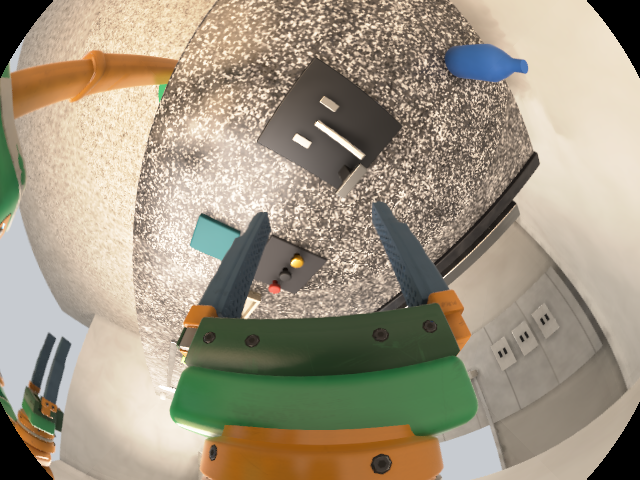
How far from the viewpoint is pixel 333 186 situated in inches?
14.37

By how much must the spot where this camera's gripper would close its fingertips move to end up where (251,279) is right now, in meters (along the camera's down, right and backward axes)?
(0.042, -0.040, 0.048)

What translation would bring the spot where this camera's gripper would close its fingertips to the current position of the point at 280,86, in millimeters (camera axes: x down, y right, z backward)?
(-205, -58, -90)

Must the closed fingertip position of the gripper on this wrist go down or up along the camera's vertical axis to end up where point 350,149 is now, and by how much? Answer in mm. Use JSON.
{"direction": "up", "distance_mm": 114}

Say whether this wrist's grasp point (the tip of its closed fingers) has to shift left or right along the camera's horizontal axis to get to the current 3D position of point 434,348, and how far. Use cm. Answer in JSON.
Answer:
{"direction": "right", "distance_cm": 3.1}

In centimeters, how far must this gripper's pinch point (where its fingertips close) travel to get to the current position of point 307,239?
27.6

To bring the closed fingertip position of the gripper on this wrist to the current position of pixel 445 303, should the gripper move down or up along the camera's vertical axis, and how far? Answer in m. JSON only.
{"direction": "down", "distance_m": 0.043}

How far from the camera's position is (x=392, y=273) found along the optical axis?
0.55 metres

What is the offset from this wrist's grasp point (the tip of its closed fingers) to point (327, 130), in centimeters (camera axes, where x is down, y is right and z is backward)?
(-14.1, 1.1, -12.0)

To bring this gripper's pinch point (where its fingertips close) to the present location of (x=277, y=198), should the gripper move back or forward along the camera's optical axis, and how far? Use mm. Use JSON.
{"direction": "forward", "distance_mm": 208}

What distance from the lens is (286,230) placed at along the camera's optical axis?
42.1 cm

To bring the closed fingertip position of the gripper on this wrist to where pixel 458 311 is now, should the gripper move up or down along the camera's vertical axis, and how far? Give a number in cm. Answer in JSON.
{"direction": "down", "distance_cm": 4.6}

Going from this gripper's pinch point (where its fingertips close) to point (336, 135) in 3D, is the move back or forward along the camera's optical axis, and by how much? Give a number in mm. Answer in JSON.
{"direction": "forward", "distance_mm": 122}

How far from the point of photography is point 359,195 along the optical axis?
390 mm

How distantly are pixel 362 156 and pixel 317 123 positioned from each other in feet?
0.27

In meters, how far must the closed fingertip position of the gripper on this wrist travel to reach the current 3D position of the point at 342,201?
0.24

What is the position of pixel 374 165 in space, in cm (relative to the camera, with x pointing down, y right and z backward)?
(-13.0, 9.5, -35.5)

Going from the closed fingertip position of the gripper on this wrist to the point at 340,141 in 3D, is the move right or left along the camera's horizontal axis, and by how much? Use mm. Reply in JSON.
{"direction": "right", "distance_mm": 30}
